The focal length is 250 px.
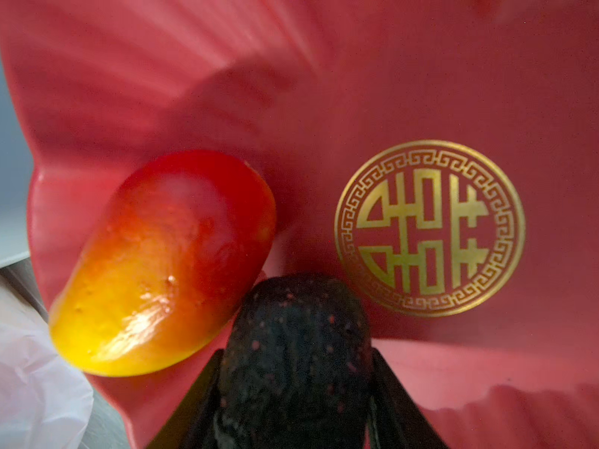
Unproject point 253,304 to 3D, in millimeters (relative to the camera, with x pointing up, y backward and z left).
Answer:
(-21, -72, 13)

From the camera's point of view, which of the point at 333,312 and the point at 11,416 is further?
the point at 11,416

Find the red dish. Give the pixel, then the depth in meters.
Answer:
(534, 97), 0.068 meters

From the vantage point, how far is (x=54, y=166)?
8.0cm

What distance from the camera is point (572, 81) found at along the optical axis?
6.4 centimetres

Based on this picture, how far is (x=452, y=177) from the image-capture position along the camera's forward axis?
3.16 inches

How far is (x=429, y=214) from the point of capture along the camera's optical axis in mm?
85

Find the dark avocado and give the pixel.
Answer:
(295, 350)

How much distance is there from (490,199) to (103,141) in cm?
12.7

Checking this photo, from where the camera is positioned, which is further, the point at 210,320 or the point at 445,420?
the point at 445,420

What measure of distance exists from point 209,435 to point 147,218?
53mm

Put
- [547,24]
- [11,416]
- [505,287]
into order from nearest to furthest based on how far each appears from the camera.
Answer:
[547,24], [505,287], [11,416]

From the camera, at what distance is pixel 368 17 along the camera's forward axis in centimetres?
7.5

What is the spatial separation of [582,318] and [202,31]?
0.144 meters

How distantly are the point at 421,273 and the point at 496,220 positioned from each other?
28 mm

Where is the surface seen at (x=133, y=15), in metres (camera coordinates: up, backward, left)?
(0.056, -0.071, 0.048)

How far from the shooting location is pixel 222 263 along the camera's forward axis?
0.069 metres

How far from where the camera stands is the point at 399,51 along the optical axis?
0.249 feet

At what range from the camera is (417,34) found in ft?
0.239

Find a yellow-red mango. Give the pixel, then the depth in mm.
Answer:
(168, 264), 64 mm
